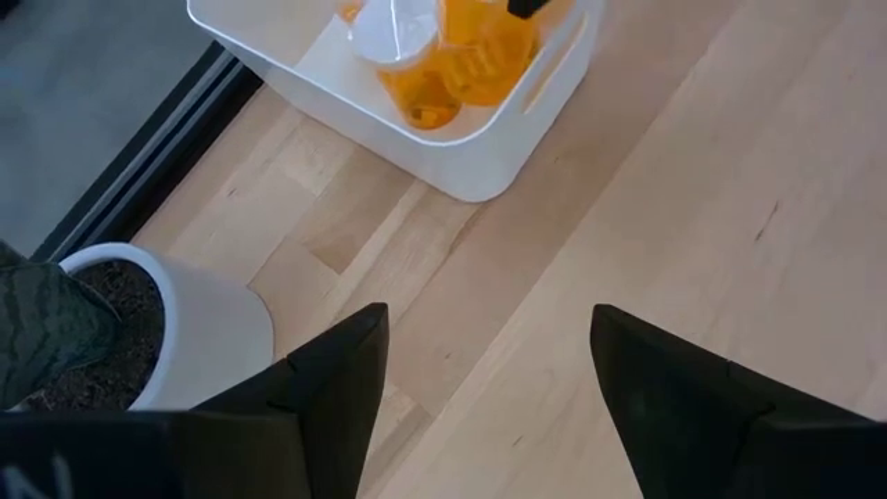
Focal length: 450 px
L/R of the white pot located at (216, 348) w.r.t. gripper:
left
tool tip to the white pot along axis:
8.9 centimetres
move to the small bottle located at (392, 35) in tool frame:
left: 3.7 centimetres, then up: 8.1 centimetres, then forward: 14.6 centimetres
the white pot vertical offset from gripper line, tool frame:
down: 6.1 centimetres
